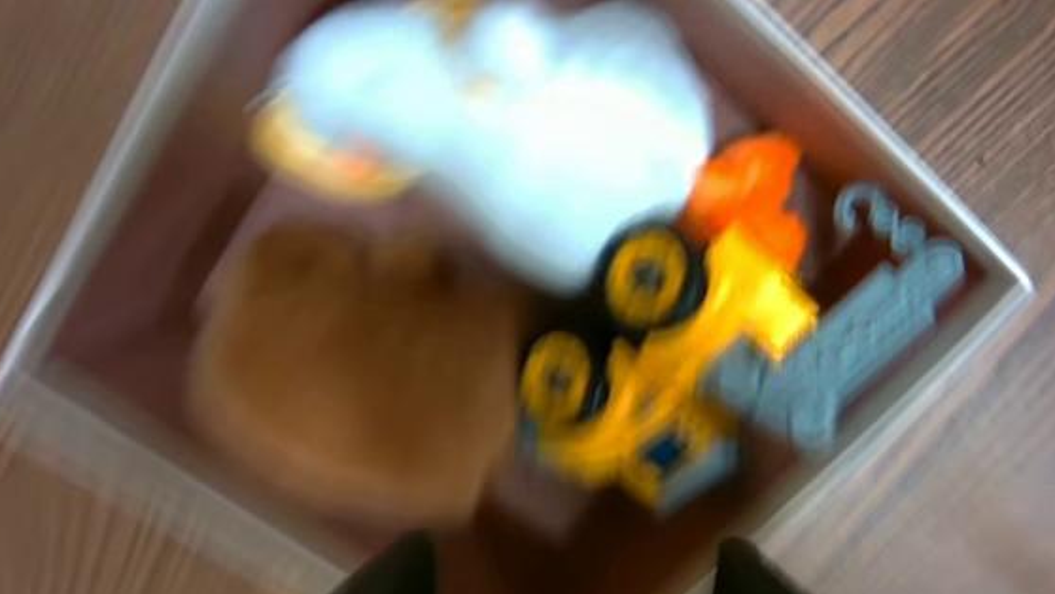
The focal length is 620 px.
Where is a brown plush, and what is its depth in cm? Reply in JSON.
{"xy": [358, 350], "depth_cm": 18.0}
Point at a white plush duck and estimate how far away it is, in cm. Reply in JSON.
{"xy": [543, 108], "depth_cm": 15.7}
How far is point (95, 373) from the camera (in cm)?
18.5
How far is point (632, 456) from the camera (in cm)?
19.2
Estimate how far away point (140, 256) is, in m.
0.19
